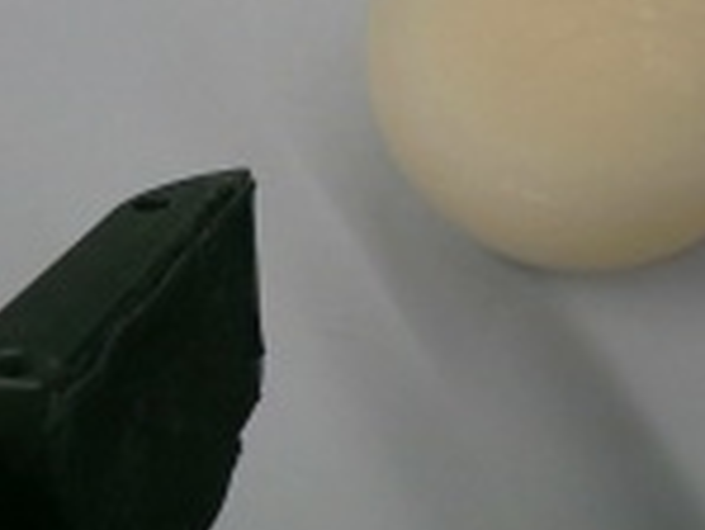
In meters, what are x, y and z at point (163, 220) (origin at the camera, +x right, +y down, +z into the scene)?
(-0.015, -0.004, 0.089)

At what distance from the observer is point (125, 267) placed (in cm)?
8.1

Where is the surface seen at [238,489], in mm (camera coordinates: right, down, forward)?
(-17, 34, 169)

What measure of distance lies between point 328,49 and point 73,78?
0.147 ft

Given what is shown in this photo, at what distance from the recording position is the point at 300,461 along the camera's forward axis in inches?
6.63

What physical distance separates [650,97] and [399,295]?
56mm

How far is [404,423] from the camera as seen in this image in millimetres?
167

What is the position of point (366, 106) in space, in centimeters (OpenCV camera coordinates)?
(0.3, -2.7, 17.8)

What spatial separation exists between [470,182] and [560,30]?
24 millimetres

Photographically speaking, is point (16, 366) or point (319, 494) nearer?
point (16, 366)

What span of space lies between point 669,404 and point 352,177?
64 millimetres

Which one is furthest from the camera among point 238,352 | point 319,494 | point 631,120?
point 319,494

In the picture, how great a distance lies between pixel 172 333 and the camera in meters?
0.081

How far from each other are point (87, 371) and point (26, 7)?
0.139 meters

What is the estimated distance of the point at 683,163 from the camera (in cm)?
13.5

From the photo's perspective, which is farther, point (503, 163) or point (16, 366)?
point (503, 163)

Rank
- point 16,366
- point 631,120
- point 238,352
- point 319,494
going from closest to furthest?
1. point 16,366
2. point 238,352
3. point 631,120
4. point 319,494

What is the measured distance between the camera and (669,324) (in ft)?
0.533

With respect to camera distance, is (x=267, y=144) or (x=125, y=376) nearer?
(x=125, y=376)

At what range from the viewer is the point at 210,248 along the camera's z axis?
0.286 ft

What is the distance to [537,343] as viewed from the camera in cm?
16.6

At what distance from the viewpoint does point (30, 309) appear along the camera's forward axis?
0.077m

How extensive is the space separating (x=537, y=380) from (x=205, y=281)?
90 millimetres
